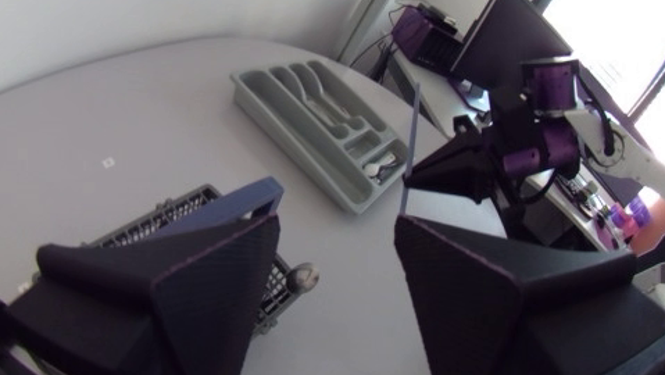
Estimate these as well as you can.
Comparing how far the spot at (167, 56) and the spot at (156, 181) are from the camera, the nearer is the spot at (156, 181).
The direct distance between the spot at (599, 220) and the spot at (156, 181) works out to 1.933 meters.
From where the picture was taken, the spot at (533, 49) is about 1.114 meters away.
The spot at (315, 63) appears at a camera distance of 0.752 meters.
The photo places the spot at (203, 32) at a depth of 0.702 meters.
Of the spot at (599, 220) and the spot at (210, 109), the shallower in depth is the spot at (210, 109).
